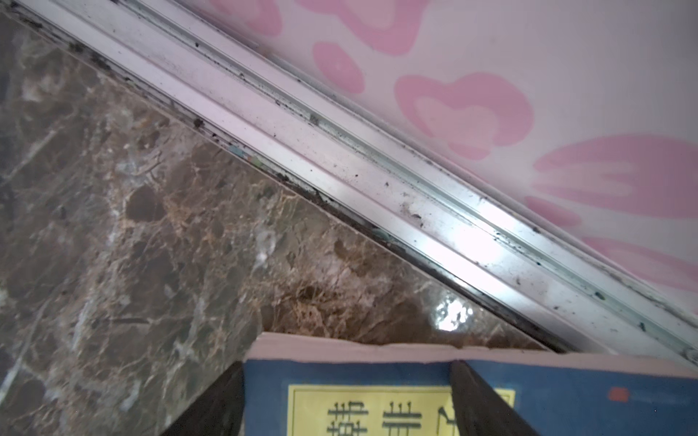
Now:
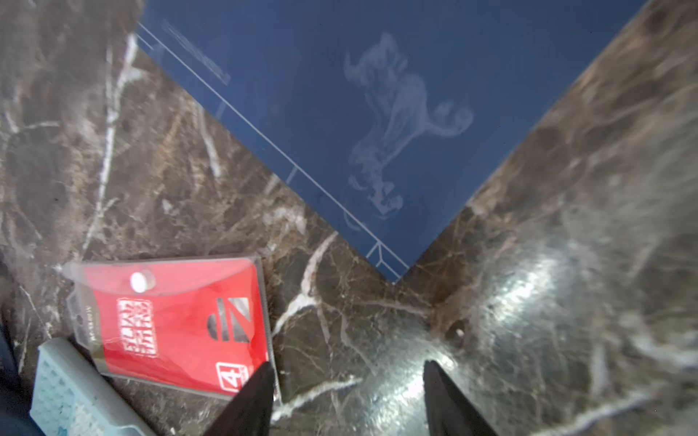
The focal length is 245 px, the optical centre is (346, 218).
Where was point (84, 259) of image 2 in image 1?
out of view
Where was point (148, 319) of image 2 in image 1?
out of view
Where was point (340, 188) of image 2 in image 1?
out of view
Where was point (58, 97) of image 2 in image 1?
out of view
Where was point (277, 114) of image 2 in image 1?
out of view
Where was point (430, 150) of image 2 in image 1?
out of view
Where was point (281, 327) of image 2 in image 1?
out of view
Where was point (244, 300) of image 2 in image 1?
out of view
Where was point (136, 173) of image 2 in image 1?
out of view
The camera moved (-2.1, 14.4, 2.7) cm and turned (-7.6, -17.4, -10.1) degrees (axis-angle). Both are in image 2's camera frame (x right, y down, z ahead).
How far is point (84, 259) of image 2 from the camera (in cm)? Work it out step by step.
Match in image 1: out of view, so can't triangulate
Depth by eye: about 18.8 cm
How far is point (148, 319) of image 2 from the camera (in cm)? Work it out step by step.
Match in image 1: out of view, so can't triangulate
Depth by eye: about 15.8 cm
